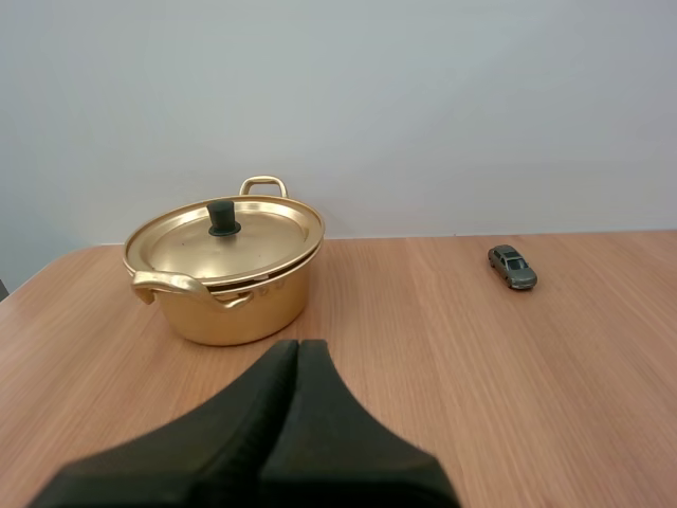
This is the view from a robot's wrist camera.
**Question:** Tell me if the car would slide into a 70mm opening without touching the sides.
**Answer:** Yes

**Question:** I'd like the distance from the camera to the pot. Answer in mm. Leave out the unit.
**Answer:** 313

**Question:** Of the lid and the car, which lies nearer to the camera?
**Answer:** lid

**Question:** What's the distance to the black knob from the camera position (mm)? Leave out the unit.
**Answer:** 342

